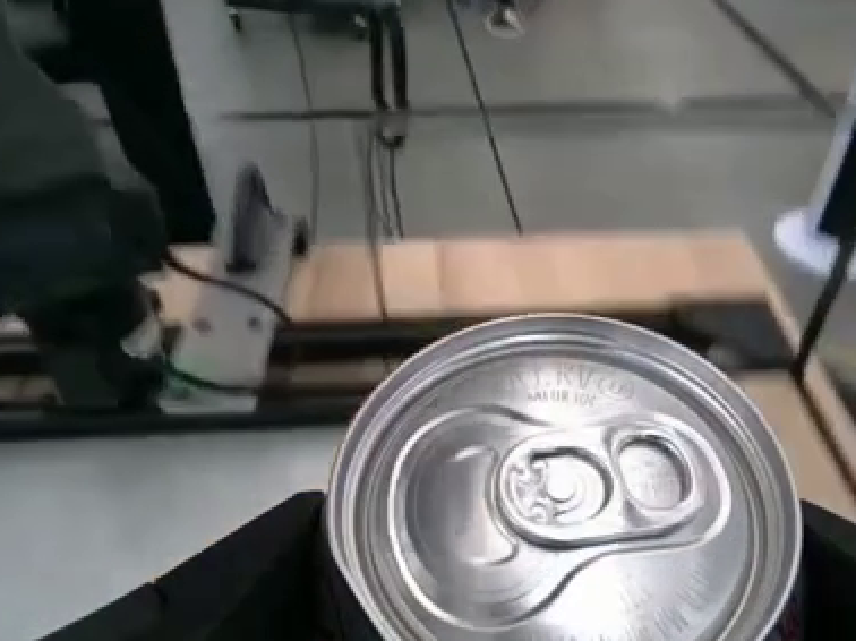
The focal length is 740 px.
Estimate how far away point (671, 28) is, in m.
3.360
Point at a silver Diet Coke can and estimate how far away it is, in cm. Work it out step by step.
Position in the image: (558, 535)
Edges: (324, 560), (802, 560)
Apparent size = 802 - 324 = 478 px
Actual size ~ 5.6 cm
Depth = focal length * actual size / apparent size = 740 * 5.6 / 478 = 8.7 cm
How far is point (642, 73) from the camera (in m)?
2.973
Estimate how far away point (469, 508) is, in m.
0.090
